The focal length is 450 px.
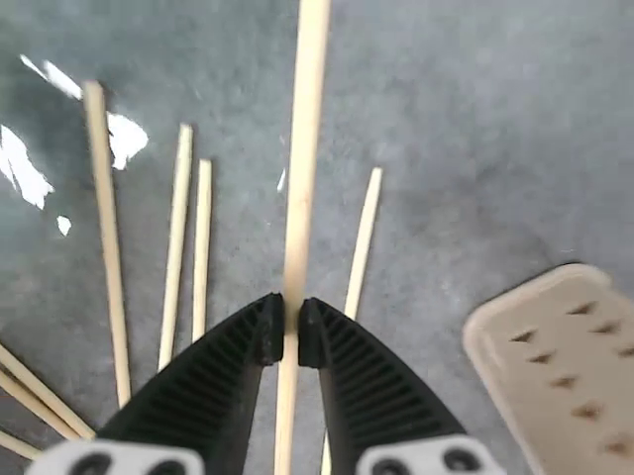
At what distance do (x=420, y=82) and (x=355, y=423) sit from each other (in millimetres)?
144

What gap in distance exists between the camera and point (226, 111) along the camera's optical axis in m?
0.186

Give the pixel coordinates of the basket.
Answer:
(555,356)

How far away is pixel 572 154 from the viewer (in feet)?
0.645

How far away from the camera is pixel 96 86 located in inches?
7.11

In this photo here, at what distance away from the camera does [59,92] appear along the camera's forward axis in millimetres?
181

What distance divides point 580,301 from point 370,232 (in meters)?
0.101

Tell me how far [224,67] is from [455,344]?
0.170 metres

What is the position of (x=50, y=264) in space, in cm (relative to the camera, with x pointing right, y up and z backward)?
(-12.8, -1.2, -20.7)

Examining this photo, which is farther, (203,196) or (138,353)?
(138,353)

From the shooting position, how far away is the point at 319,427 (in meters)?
0.244

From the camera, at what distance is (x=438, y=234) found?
0.208 metres

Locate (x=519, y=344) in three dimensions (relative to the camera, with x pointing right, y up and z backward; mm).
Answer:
(92, -51, -214)

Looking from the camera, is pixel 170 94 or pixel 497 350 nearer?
pixel 170 94

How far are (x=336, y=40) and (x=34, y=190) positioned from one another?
0.474ft

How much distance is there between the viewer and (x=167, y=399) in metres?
0.087

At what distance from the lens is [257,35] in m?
0.176

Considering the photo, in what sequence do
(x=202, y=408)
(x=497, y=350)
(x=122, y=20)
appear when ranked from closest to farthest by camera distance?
(x=202, y=408), (x=122, y=20), (x=497, y=350)
